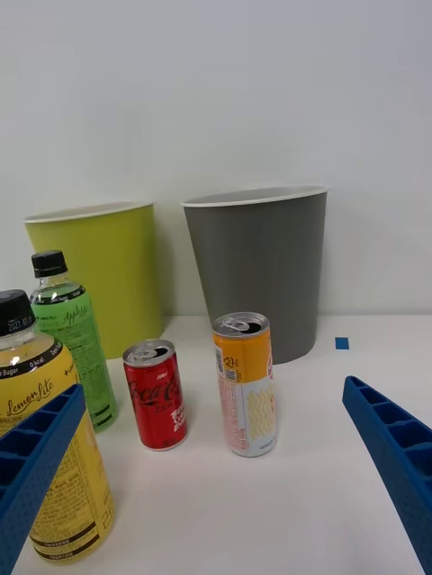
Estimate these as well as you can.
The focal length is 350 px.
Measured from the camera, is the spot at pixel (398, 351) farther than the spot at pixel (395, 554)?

Yes

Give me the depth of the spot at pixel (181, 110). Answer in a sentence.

The scene depth at the spot at pixel (181, 110) is 56.9 cm.

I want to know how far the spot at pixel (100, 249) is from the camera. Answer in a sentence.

As far as I can tell, the spot at pixel (100, 249) is 49.5 cm from the camera.

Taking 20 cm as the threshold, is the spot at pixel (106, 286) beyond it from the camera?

Yes

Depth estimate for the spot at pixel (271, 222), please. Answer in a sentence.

The distance between the lens and the spot at pixel (271, 222) is 41.5 cm.

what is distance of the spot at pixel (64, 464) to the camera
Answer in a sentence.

Relative to the camera, the spot at pixel (64, 464) sits at a depth of 24.1 cm.

